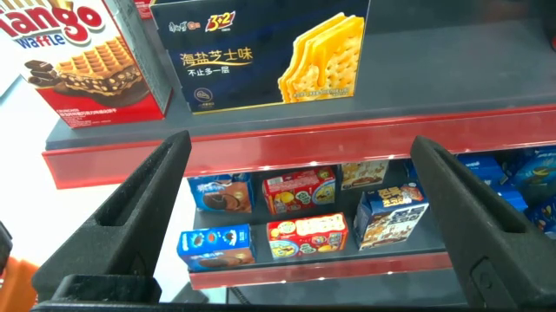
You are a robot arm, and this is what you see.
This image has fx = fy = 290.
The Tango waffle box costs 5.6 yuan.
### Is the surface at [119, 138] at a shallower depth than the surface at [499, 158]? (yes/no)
Yes

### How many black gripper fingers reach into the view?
Two

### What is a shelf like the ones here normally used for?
Holding and displaying goods

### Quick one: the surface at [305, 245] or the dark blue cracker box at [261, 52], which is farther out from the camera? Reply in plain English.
Ranking the dark blue cracker box at [261, 52] and the surface at [305, 245] by depth, the farther comes out as the surface at [305, 245].

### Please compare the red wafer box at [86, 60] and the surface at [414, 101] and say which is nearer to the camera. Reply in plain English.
Of the red wafer box at [86, 60] and the surface at [414, 101], the shallower in depth is the red wafer box at [86, 60].

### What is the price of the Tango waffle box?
5.6 yuan

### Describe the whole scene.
Boxes of snacks stand on dark shelves with red front edges. A Tango waffle box and a dark blue box with Chinese writing are on the upper shelf, and smaller blue and red boxes are below. Parts of a black gripper show in front of the shelves.

